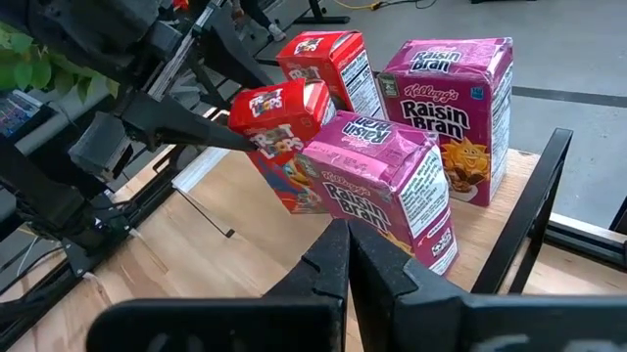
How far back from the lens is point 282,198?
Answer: 12.3 inches
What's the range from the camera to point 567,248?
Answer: 13.4 inches
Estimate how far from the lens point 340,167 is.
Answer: 6.5 inches
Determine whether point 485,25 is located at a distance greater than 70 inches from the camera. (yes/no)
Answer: Yes
